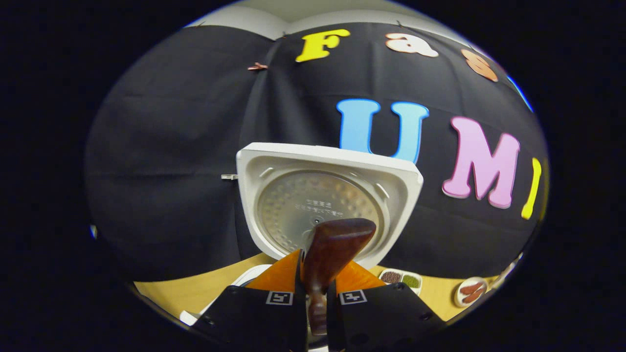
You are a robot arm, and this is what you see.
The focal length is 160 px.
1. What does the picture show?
A fisheye view of a gripper holding a brown wooden object by a white container, with colorful letters on a black cloth behind.
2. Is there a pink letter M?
Yes, on the black cloth.
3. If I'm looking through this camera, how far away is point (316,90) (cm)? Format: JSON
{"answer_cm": 55.8}
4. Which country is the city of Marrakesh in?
Marrakesh is in Morocco.
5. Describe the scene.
A gripper with orange fingers holds a dark brown wooden object in front of a white, square-rimmed container with a round, dimpled base. Behind it hangs a black cloth with colorful letters on it, including a blue U and a pink M. A light wood surface with a few items on it is visible along the bottom.
